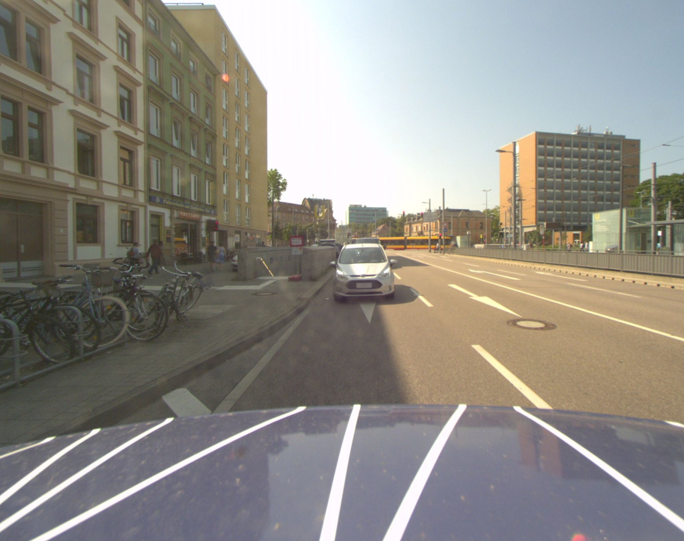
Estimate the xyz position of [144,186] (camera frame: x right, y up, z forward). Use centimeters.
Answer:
(-1190, 512, 1918)

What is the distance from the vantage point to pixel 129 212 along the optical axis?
18362 millimetres

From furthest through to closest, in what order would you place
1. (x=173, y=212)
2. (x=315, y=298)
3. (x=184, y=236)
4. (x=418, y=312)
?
(x=184, y=236) → (x=173, y=212) → (x=315, y=298) → (x=418, y=312)

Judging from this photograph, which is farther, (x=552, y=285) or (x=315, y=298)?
(x=552, y=285)

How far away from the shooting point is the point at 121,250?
58.0 feet

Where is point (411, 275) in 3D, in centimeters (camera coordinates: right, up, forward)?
(345, -24, 1521)

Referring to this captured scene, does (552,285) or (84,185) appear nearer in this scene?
(552,285)

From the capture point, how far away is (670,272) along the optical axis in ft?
35.3

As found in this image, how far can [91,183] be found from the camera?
15721 millimetres

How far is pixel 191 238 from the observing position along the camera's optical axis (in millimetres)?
26889

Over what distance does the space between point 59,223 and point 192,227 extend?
12.1 m

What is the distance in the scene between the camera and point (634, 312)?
6.87m

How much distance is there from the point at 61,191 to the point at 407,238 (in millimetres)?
69445

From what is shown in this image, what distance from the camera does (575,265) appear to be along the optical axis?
617 inches

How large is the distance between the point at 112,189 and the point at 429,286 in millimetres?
17033

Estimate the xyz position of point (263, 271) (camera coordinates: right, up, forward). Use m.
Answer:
(-3.62, 0.01, 14.71)

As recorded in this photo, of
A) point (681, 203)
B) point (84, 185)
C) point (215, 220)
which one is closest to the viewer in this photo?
point (84, 185)

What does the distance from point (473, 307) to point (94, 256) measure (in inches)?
696

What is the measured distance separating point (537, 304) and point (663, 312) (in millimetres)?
2689

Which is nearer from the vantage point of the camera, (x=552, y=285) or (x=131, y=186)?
(x=552, y=285)

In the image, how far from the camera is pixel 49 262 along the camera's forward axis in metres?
13.8

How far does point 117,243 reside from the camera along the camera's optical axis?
1740 cm

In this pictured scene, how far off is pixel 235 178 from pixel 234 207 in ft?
9.78
